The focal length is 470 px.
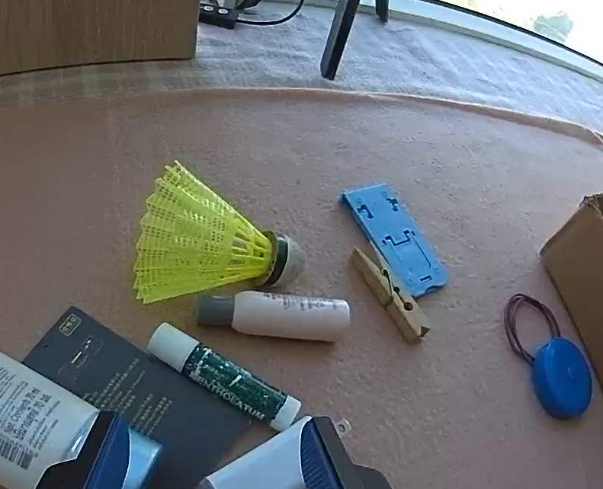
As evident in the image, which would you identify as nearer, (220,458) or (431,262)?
(220,458)

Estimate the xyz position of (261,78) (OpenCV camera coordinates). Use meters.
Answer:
(-0.028, -0.134, 0.361)

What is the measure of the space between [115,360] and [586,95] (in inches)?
30.95

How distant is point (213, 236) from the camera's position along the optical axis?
195 millimetres

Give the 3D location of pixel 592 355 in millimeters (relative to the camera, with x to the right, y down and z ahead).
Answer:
(208, 68, 278)

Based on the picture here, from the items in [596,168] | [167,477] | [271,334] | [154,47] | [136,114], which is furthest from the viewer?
[596,168]

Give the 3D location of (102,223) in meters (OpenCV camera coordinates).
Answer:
(-0.105, -0.013, 0.233)

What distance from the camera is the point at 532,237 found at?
33.8cm

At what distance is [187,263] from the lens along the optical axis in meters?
0.19

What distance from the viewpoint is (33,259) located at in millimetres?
209

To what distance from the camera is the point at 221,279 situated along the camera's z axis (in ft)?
0.69

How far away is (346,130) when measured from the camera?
0.34 metres

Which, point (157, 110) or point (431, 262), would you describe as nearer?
point (431, 262)

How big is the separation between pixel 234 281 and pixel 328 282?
0.06 meters

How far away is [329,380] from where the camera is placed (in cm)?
21.7

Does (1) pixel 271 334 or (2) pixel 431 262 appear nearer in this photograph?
(1) pixel 271 334

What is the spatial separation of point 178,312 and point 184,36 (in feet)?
0.77

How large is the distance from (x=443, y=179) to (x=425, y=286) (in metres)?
0.11

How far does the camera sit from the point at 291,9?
0.46 meters

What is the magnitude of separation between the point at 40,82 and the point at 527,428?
0.40m

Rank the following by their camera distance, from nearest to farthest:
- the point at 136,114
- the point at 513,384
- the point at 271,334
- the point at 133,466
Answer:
the point at 133,466 < the point at 271,334 < the point at 513,384 < the point at 136,114

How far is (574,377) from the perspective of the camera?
0.817 ft

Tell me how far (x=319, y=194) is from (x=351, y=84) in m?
0.15
